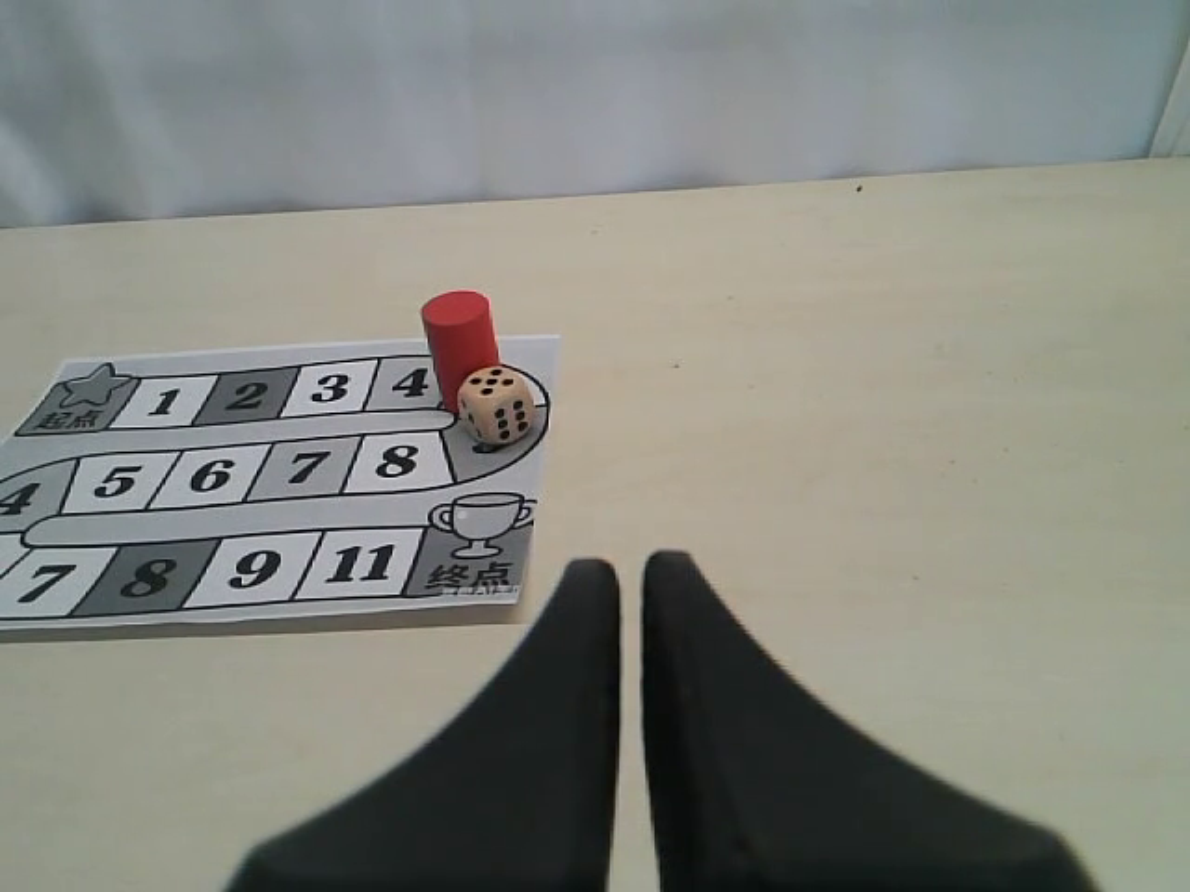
Depth estimate for the board at [270, 482], please.
(A) 22.8 cm
(B) 11.8 cm
(C) 44.2 cm

C

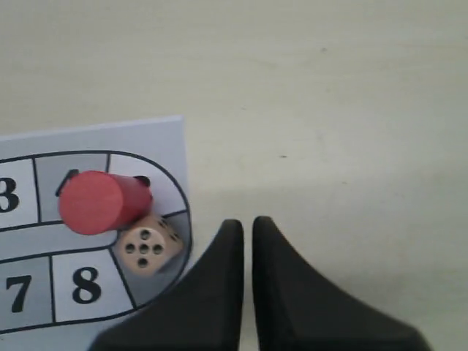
Depth estimate for the board at [69, 287], please.
(A) 5.8 cm
(B) 24.0 cm
(C) 11.8 cm
(D) 2.9 cm

B

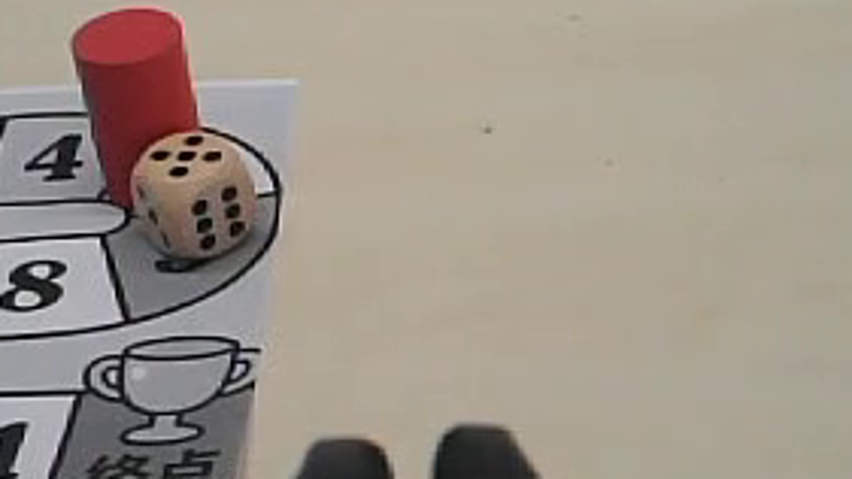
Depth estimate for the die at [189, 177], please.
(A) 17.9 cm
(B) 27.8 cm
(C) 43.4 cm

C

